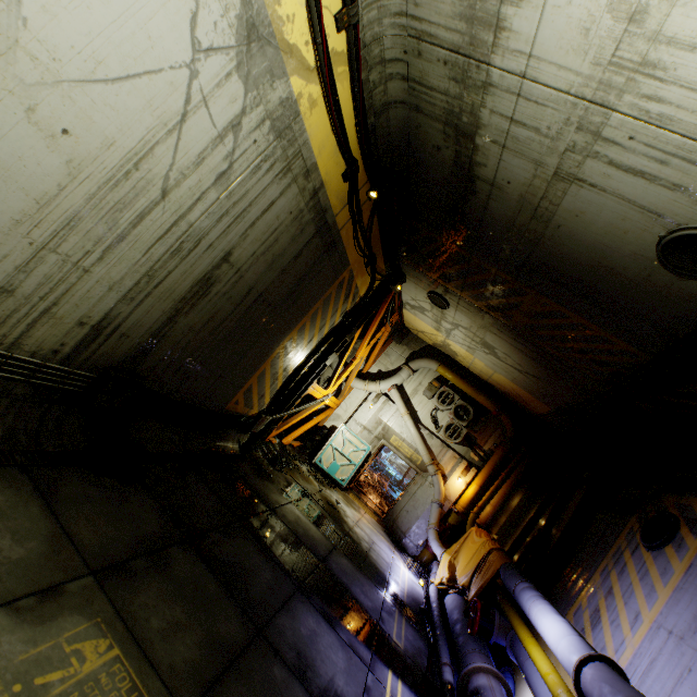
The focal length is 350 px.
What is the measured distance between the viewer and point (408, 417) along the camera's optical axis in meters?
14.4

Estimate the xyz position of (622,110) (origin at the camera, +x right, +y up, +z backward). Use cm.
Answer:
(298, 259, -380)

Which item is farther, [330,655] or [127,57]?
[330,655]

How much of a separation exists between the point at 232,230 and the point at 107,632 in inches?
181

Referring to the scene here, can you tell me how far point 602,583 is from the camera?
7039mm

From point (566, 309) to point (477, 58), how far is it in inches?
194

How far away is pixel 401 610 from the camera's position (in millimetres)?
7973

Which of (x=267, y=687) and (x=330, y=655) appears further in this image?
(x=330, y=655)

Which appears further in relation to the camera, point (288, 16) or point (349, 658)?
point (349, 658)

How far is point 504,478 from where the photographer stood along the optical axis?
1252cm

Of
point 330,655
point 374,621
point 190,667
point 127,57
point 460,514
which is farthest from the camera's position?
point 460,514

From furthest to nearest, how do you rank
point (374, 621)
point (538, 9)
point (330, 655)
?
point (374, 621) → point (330, 655) → point (538, 9)

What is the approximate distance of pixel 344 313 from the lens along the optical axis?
9828 millimetres

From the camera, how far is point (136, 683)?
2.83 meters

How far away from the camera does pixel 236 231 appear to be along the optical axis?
5.06 meters

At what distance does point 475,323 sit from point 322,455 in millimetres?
7733

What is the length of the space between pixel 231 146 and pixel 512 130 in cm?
379

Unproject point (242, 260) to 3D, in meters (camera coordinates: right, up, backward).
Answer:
(-1.68, 1.38, -5.50)

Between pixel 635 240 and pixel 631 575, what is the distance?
241 inches

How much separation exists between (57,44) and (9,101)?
566 millimetres

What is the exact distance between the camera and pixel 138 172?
3596 mm

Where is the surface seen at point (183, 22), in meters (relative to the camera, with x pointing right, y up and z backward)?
(-1.49, 2.94, -3.14)

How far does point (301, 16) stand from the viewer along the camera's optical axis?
3922 millimetres
